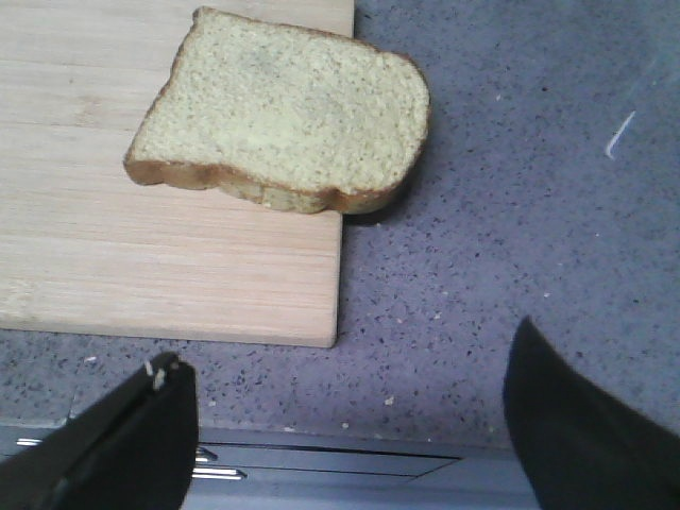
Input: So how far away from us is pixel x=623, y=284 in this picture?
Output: approximately 27.0 centimeters
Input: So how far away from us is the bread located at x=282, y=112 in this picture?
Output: approximately 27.4 centimeters
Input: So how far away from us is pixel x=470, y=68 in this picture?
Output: approximately 33.9 centimeters
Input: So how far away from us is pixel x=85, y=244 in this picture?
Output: approximately 25.3 centimeters
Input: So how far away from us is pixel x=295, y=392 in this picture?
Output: approximately 23.9 centimeters
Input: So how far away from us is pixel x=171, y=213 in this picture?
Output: approximately 26.3 centimeters
